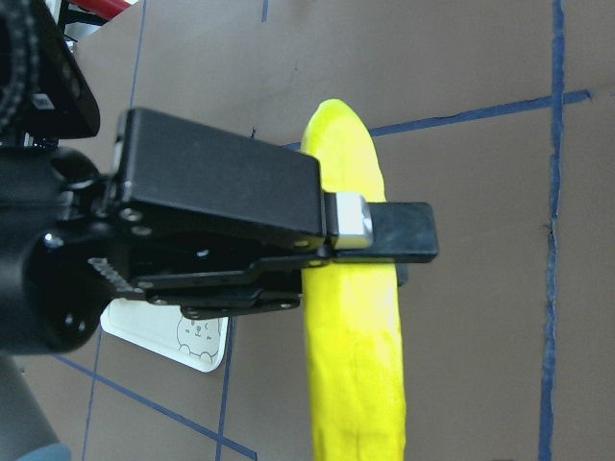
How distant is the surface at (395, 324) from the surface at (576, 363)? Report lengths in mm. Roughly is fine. 274 millimeters
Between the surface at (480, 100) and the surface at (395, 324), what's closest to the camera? The surface at (395, 324)
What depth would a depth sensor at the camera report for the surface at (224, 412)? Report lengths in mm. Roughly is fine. 605 millimeters
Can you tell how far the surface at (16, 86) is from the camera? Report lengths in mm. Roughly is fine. 136 millimeters
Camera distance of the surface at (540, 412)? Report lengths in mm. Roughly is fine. 356 millimeters
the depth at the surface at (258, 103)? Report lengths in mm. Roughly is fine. 650 millimeters
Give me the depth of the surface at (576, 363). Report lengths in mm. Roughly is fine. 345 millimeters
